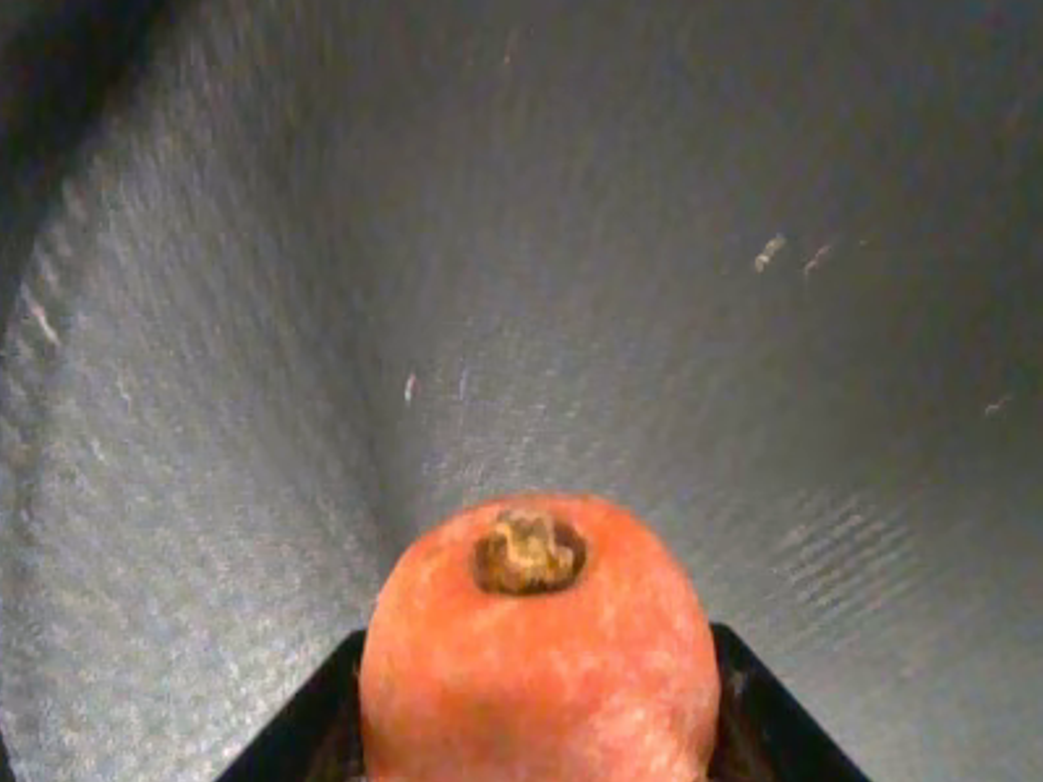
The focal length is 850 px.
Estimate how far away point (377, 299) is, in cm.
14.0
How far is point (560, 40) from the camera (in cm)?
13.6
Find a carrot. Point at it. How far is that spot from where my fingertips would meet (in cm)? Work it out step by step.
Where the fingertips would meet: at (540, 671), depth ≈ 9.5 cm
Carrot: at (537, 660), depth ≈ 7.7 cm
Forward = object depth - fingertip depth = 7.7 - 9.5 = -1.8 cm
Right of the fingertips ≈ 0.0 cm
Down from the fingertips ≈ -0.8 cm
Total distance = sqrt(forward^2 + right^2 + down^2) = sqrt((-1.8)^2 + 0.0^2 + (-0.8)^2) = 2.0 cm
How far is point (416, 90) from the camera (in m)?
0.13
